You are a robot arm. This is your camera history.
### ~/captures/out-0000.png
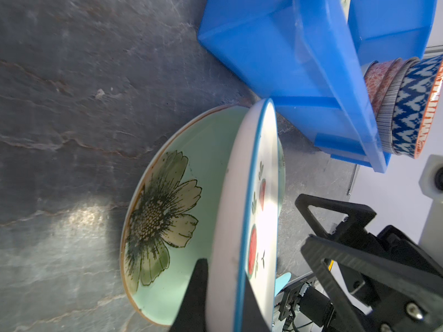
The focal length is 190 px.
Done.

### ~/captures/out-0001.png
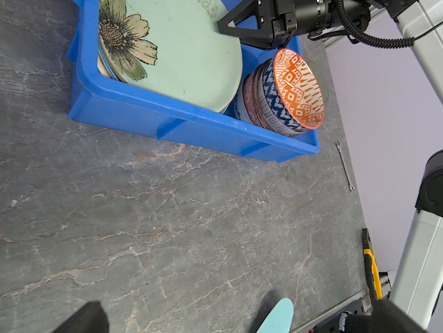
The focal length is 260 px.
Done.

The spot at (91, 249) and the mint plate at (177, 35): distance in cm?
27.1 centimeters

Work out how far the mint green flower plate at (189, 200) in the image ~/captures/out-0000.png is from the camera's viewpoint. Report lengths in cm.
16.2 centimeters

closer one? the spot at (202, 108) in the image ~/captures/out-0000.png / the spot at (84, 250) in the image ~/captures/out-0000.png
the spot at (84, 250) in the image ~/captures/out-0000.png

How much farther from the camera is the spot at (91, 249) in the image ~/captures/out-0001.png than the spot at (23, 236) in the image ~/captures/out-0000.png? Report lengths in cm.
17.2 centimeters

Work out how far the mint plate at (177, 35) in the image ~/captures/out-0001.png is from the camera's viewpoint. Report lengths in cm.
36.9 centimeters

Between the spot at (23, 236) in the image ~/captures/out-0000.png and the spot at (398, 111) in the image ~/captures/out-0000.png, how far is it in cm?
35.0 centimeters

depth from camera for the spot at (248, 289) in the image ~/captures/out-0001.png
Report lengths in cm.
39.1 centimeters

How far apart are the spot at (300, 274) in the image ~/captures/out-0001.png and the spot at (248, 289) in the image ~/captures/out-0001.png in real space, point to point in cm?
14.1 centimeters

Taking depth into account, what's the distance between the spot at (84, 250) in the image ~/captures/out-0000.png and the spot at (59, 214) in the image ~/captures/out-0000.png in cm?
3.0 centimeters

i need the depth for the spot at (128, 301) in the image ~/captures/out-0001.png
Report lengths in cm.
28.0 centimeters

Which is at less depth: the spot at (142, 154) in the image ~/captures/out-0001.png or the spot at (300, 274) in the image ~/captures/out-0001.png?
the spot at (142, 154) in the image ~/captures/out-0001.png

